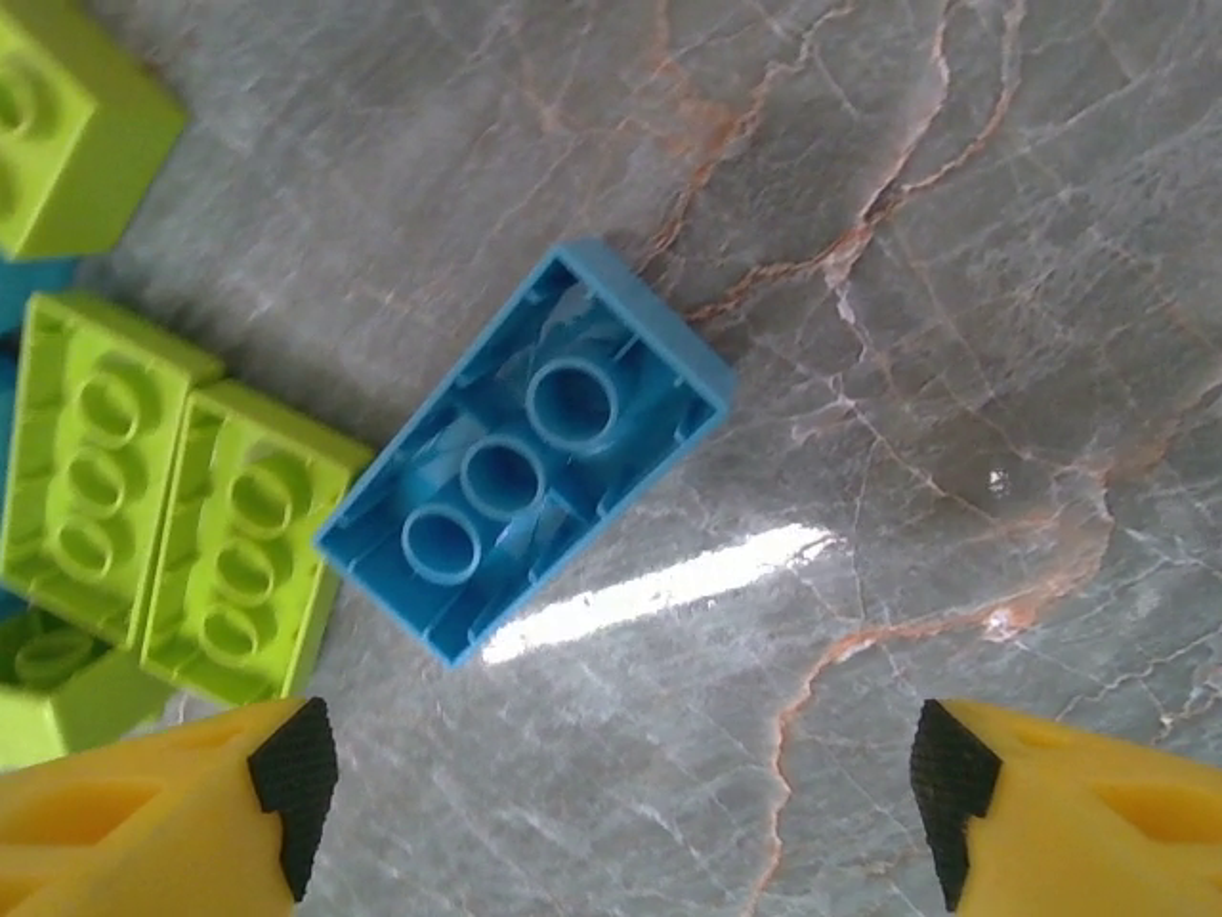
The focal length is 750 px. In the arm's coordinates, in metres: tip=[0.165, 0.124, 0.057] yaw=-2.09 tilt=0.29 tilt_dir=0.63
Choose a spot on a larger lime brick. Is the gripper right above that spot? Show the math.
Larger lime brick: at (104, 383)
Spot straight below the gripper: (684, 571)
Error right in the image ≈ -0.103 m
Error up in the image ≈ 0.032 m
Image right, in the arm's axes = (cos(yaw), sin(yaw)) = (cos(-2.09), sin(-2.09)) = (-0.496, -0.868)
Image up, in the arm's axes = (-sin(yaw), cos(yaw)) = (0.868, -0.496)
Move = error right · image right + error up · image up = -0.103 · (-0.496, -0.868) + 0.032 · (0.868, -0.496) = (0.079, 0.074) m
New position = tip + move = (0.165, 0.124) + (0.079, 0.074) = (0.244, 0.198) m
Length of the move = √(0.079² + 0.074²) = 0.108 m
Lined up (within 0.02 m)? 0.108 ≥ 0.02, so no
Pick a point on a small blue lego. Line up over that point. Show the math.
Small blue lego: at (587, 386)
Spot straight below the gripper: (684, 571)
Error right in the image ≈ -0.012 m
Error up in the image ≈ 0.037 m
Image right, in the arm's axes = (cos(yaw), sin(yaw)) = (cos(-2.09), sin(-2.09)) = (-0.496, -0.868)
Image up, in the arm's axes = (-sin(yaw), cos(yaw)) = (0.868, -0.496)
Move = error right · image right + error up · image up = -0.012 · (-0.496, -0.868) + 0.037 · (0.868, -0.496) = (0.038, -0.008) m
New position = tip + move = (0.165, 0.124) + (0.038, -0.008) = (0.203, 0.116) m
Length of the move = √(0.038² + (-0.008)²) = 0.039 m
Lined up to begin with (within 0.02 m)? 0.039 ≥ 0.02, so no
